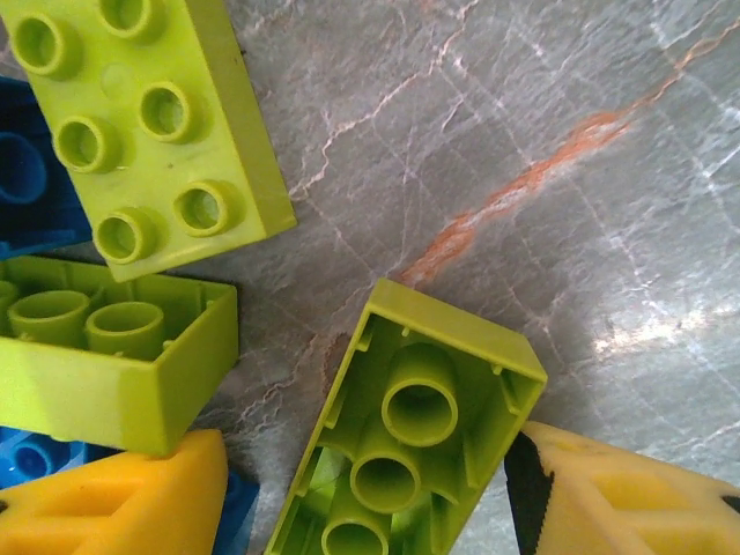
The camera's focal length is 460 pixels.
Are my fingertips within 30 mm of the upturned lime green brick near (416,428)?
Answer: Yes.
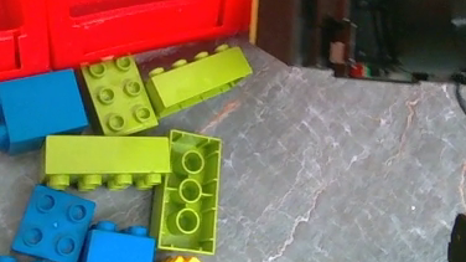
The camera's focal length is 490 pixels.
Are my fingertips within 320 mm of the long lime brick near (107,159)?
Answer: Yes.
